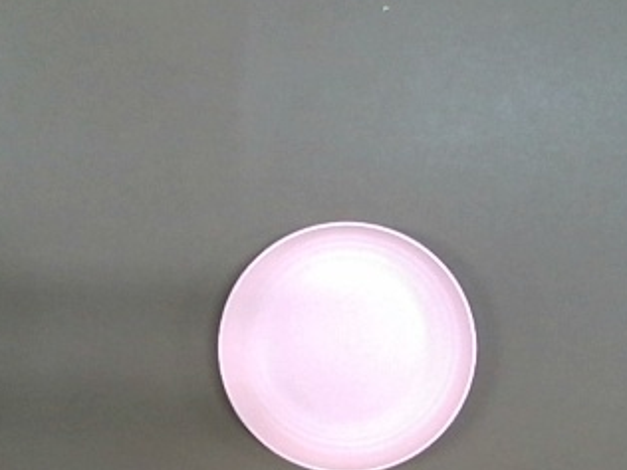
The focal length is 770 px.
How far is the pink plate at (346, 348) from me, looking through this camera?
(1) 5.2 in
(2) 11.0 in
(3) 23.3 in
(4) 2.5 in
3
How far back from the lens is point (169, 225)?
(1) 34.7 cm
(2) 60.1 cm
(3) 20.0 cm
2
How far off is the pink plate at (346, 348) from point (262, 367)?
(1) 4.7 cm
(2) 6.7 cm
2
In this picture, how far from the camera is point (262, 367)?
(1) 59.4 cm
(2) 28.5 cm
1
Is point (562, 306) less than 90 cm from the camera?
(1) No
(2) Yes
2
